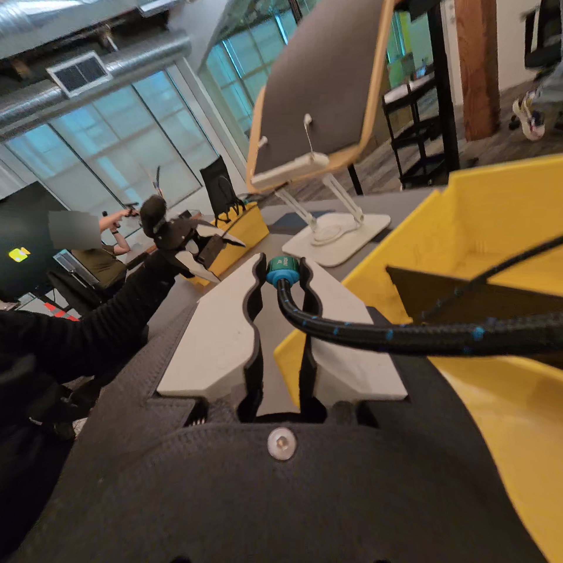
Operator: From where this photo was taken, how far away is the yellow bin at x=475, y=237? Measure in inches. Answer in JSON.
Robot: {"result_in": 10.9}
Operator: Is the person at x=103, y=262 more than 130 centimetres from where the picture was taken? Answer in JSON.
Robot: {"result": true}
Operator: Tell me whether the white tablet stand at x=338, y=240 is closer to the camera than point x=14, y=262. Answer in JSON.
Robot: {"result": true}
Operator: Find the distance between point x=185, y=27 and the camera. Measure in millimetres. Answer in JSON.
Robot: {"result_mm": 3871}
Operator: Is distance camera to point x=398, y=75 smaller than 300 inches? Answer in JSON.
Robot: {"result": true}
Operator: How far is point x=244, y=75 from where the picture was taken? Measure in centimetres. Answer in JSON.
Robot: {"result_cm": 497.9}
